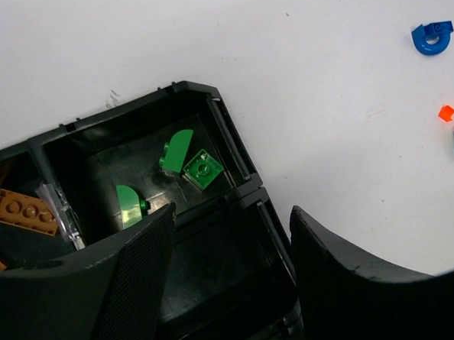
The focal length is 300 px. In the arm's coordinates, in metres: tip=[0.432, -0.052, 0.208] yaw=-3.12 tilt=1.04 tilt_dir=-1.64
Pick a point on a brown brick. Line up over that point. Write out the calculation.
Brown brick: at (27, 211)
Going straight down, the gripper lands at: (217, 213)
Gap right in the picture ≈ -0.191 m
Gap up in the picture ≈ 0.001 m
Picture right, in the arm's axes = (cos(yaw), sin(yaw)) = (cos(-3.12), sin(-3.12)) = (-1.000, -0.022)
Picture up, in the arm's axes = (-sin(yaw), cos(yaw)) = (0.022, -1.000)
Move = gap right × picture right + gap up × picture up = -0.191 × (-1.000, -0.022) + 0.001 × (0.022, -1.000) = (0.191, 0.003) m
New position = tip + move = (0.432, -0.052) + (0.191, 0.003) = (0.623, -0.049) m
Length of the move = √(0.191² + 0.003²) = 0.191 m
Lined up before moving (within 0.02 m)? 0.191 ≥ 0.02, so no
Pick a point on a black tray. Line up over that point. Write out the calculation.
Black tray: at (229, 142)
Going straight down, the gripper lands at: (217, 213)
Gap right in the picture ≈ 0.013 m
Gap up in the picture ≈ 0.074 m
Picture right, in the arm's axes = (cos(yaw), sin(yaw)) = (cos(-3.12), sin(-3.12)) = (-1.000, -0.022)
Picture up, in the arm's axes = (-sin(yaw), cos(yaw)) = (0.022, -1.000)
Move = gap right × picture right + gap up × picture up = 0.013 × (-1.000, -0.022) + 0.074 × (0.022, -1.000) = (-0.011, -0.074) m
New position = tip + move = (0.432, -0.052) + (-0.011, -0.074) = (0.421, -0.126) m
Length of the move = √((-0.011)² + (-0.074)²) = 0.075 m
Lined up before moving (within 0.02 m)? 0.075 ≥ 0.02, so no
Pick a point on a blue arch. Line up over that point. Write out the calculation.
Blue arch: at (432, 37)
Going straight down, the gripper lands at: (217, 213)
Gap right in the picture ≈ 0.293 m
Gap up in the picture ≈ 0.244 m
Picture right, in the arm's axes = (cos(yaw), sin(yaw)) = (cos(-3.12), sin(-3.12)) = (-1.000, -0.022)
Picture up, in the arm's axes = (-sin(yaw), cos(yaw)) = (0.022, -1.000)
Move = gap right × picture right + gap up × picture up = 0.293 × (-1.000, -0.022) + 0.244 × (0.022, -1.000) = (-0.288, -0.250) m
New position = tip + move = (0.432, -0.052) + (-0.288, -0.250) = (0.144, -0.302) m
Length of the move = √((-0.288)² + (-0.250)²) = 0.381 m
Lined up before moving (within 0.02 m)? 0.381 ≥ 0.02, so no
